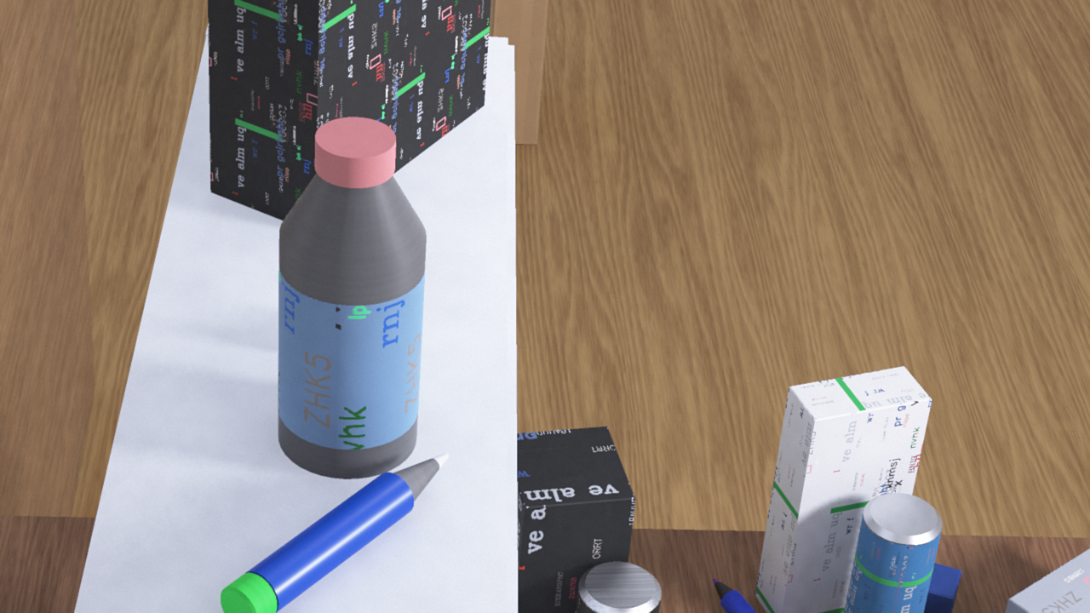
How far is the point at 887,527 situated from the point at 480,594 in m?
0.708

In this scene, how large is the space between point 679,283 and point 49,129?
111.9cm

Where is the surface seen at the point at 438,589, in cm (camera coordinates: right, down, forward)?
(-4.0, 10.6, 85.7)

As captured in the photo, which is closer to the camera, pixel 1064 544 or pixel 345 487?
pixel 345 487

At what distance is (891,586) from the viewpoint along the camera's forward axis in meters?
1.533

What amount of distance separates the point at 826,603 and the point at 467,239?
66.2 cm

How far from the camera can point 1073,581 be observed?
1582 millimetres

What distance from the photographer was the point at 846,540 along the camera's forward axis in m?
1.596

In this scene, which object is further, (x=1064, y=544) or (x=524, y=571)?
(x=1064, y=544)

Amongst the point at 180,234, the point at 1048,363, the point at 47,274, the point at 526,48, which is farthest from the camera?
the point at 526,48

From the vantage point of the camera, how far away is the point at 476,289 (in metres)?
1.024

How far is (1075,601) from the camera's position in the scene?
1565 millimetres

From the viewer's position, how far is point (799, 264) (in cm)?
341.7

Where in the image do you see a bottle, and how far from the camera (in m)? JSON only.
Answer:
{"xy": [351, 309], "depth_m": 0.861}

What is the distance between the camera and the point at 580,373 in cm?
315.1

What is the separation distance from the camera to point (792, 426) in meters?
1.552

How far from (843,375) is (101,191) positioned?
3.763 ft

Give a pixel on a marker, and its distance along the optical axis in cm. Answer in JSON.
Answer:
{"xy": [329, 541], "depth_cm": 85.0}

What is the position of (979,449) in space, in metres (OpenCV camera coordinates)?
(0.584, 0.192, 3.073)
